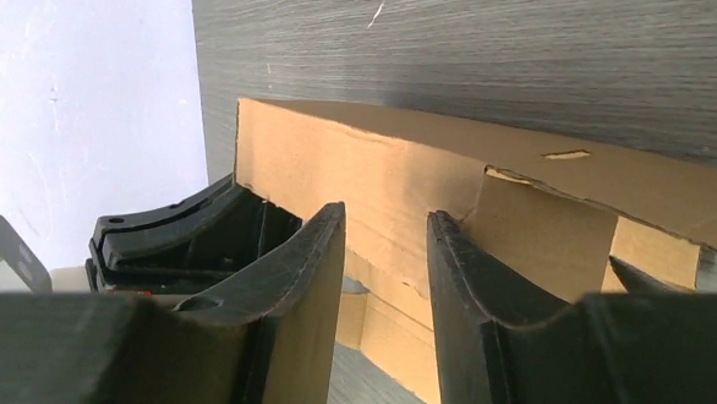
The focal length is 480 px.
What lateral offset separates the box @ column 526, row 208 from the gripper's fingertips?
Right 42 millimetres.
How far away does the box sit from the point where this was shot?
142 millimetres.
